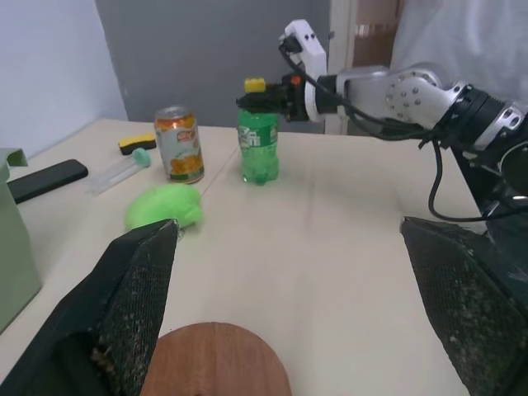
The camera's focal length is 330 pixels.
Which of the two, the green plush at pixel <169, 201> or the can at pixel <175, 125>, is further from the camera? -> The can.
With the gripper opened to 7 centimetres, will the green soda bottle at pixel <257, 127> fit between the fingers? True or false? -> True.
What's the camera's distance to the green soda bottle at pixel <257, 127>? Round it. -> 45 centimetres.
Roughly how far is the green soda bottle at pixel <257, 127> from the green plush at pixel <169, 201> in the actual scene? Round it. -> 16 centimetres.
